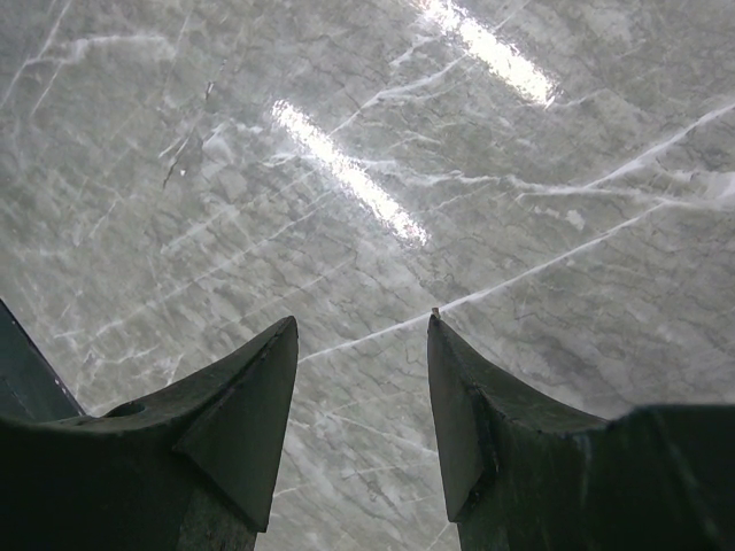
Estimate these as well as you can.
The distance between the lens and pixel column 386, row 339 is 24.3 cm.
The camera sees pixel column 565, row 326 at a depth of 20.0 cm.
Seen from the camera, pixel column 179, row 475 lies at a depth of 6.4 cm.
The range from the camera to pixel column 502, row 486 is 6.2 cm.
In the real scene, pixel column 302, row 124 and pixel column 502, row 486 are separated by 21.5 cm, point to point.
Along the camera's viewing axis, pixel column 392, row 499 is 26.2 cm out.
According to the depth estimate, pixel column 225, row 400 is 8.3 cm from the camera.
